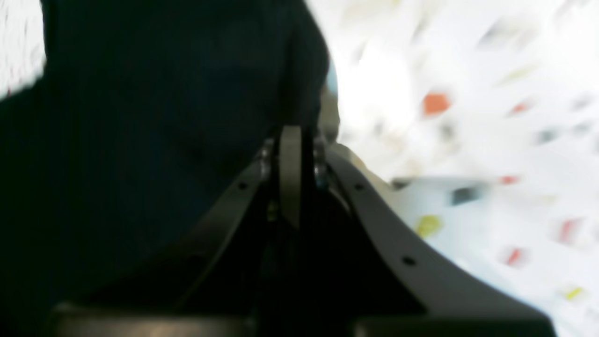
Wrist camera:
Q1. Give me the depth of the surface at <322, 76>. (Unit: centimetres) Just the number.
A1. 13.3

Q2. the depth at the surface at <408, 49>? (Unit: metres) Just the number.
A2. 0.125

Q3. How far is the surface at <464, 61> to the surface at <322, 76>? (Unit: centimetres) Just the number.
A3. 6.6

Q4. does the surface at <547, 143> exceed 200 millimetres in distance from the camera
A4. no

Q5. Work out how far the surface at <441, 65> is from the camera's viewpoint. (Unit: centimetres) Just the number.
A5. 12.1

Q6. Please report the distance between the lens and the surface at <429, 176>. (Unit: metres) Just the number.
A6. 0.129

